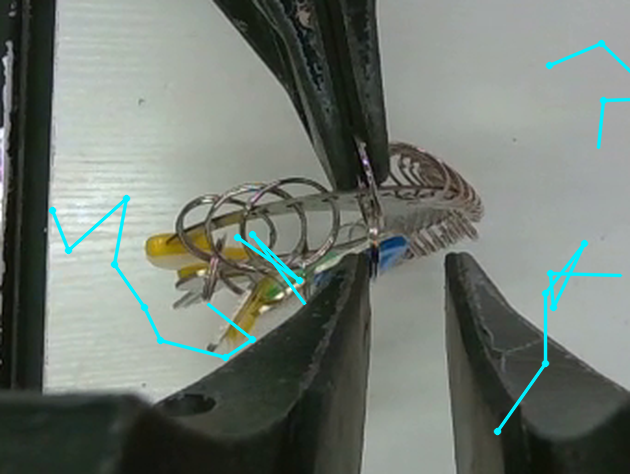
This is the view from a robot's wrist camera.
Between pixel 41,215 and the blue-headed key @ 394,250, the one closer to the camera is the blue-headed key @ 394,250.
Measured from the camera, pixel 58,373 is 27cm away.
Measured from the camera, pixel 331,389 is 8cm away.
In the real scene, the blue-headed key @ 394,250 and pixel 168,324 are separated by 14cm, point to point.
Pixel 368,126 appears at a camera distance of 15cm.
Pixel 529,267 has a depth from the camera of 30cm.
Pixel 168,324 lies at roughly 28cm from the camera.
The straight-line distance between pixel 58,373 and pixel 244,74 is 13cm.
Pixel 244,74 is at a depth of 30cm.
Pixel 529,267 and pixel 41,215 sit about 19cm from each other.
